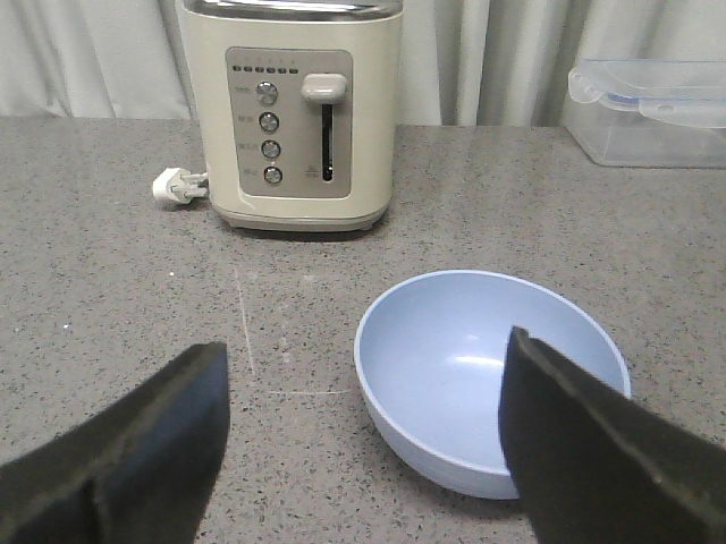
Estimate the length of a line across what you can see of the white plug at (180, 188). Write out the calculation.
Physical size ≈ 3.0 cm
Edge pixels: (180, 168), (180, 203)
Apparent size = 203 - 168 = 35 px
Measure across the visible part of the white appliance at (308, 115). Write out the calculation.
Physical size ≈ 14.0 cm
Edge pixels: (199, 115), (395, 115)
Apparent size = 395 - 199 = 196 px
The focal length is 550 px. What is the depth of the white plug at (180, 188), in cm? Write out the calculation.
Depth = focal length × physical size / apparent size = 550 × 3.0 / 35 = 47.1 cm
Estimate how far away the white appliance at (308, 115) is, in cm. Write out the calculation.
Depth = focal length × physical size / apparent size = 550 × 14.0 / 196 = 39.3 cm
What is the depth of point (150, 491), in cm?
7.6
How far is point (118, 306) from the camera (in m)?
0.383
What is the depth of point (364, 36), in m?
0.358
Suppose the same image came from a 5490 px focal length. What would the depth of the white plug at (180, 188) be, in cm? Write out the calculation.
Depth = focal length × physical size / apparent size = 5490 × 3.0 / 35 = 470.6 cm
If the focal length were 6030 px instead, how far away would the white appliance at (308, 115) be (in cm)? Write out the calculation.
Depth = focal length × physical size / apparent size = 6030 × 14.0 / 196 = 430.7 cm
